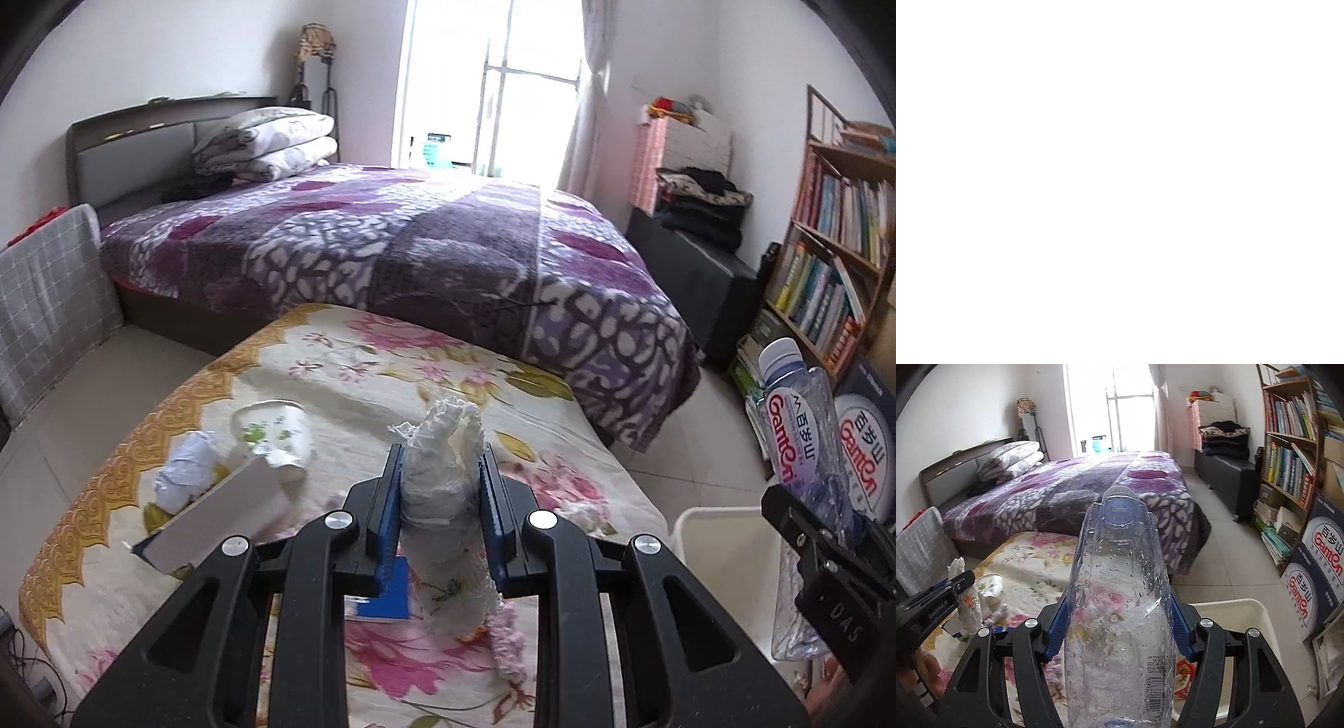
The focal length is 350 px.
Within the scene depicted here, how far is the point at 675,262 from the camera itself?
1.28m

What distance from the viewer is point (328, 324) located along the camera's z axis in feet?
1.67

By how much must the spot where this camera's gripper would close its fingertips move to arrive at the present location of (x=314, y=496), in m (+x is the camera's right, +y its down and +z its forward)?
(-0.117, 0.082, 0.159)

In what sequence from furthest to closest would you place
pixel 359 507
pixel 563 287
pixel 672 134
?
pixel 672 134, pixel 563 287, pixel 359 507

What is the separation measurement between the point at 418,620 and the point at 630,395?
1.424 feet

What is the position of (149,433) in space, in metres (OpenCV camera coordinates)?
(-0.353, 0.077, 0.301)

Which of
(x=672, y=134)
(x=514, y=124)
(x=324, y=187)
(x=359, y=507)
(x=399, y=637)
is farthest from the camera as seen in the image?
(x=514, y=124)

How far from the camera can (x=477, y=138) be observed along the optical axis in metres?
2.08

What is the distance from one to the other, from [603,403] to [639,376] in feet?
0.25

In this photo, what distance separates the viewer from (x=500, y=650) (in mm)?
195

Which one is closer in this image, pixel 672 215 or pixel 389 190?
pixel 389 190

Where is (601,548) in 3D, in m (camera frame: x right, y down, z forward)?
(0.038, 0.042, 0.069)

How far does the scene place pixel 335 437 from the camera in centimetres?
34.8

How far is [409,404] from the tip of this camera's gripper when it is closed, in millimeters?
254

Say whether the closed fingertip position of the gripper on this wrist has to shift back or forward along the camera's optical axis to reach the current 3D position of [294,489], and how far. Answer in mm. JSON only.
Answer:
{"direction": "forward", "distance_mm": 161}

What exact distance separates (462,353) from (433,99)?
8.376ft

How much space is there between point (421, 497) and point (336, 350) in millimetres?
384

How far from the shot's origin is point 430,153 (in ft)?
7.67

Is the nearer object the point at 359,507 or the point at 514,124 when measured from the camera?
the point at 359,507

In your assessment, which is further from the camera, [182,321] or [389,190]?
[389,190]

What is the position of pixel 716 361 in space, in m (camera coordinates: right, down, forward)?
(1.039, -0.036, 0.999)

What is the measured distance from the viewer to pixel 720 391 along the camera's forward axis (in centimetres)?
93.0

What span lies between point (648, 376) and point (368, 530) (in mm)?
509

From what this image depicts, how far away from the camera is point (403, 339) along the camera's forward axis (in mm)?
495

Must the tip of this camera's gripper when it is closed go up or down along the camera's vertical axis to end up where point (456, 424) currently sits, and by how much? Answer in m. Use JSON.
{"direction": "up", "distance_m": 0.018}

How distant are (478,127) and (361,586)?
8.784ft

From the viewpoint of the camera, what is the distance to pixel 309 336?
47.6 centimetres
